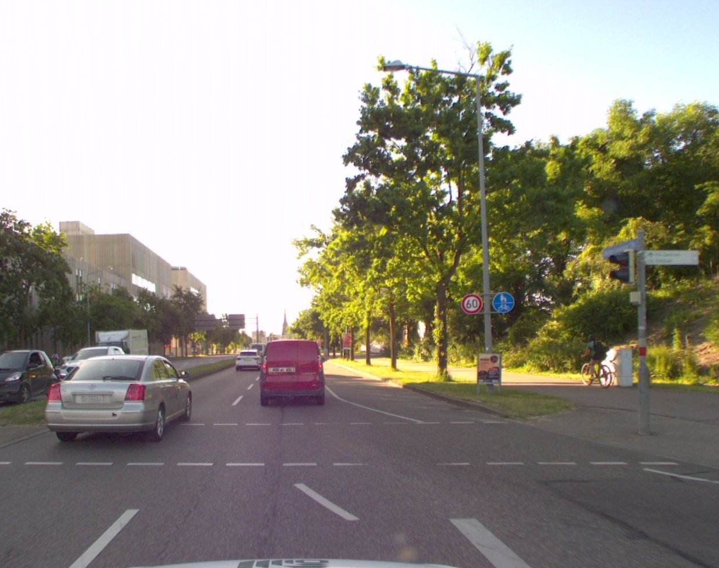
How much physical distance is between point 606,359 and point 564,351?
667cm

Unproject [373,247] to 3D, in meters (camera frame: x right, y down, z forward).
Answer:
(0.40, -1.48, 24.78)

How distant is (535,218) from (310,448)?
39.8ft

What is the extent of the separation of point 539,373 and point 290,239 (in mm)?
14759

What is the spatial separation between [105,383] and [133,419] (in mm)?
726

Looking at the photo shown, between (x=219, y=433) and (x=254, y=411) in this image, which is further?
(x=254, y=411)

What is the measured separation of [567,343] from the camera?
1040 inches

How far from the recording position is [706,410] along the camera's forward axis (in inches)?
504

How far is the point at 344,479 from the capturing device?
654cm

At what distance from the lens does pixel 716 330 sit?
19827mm

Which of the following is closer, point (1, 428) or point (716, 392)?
point (1, 428)

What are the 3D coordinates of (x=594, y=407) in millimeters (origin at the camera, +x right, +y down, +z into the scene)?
(5382, 2921, 13938)

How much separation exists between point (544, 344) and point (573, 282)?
10.6 metres

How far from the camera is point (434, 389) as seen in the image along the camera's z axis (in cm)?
1904

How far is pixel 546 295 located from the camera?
1454 inches

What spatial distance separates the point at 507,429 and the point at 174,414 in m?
6.29

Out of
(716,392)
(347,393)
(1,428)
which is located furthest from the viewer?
(347,393)

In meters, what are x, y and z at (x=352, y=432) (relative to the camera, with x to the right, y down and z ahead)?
(-0.18, 2.74, 10.29)

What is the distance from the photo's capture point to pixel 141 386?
26.6 feet

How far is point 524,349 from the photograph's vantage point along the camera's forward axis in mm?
32259

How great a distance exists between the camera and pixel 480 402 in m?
14.5

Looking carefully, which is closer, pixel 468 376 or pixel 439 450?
pixel 439 450

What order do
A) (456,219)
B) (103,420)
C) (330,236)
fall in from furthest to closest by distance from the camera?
(330,236)
(456,219)
(103,420)
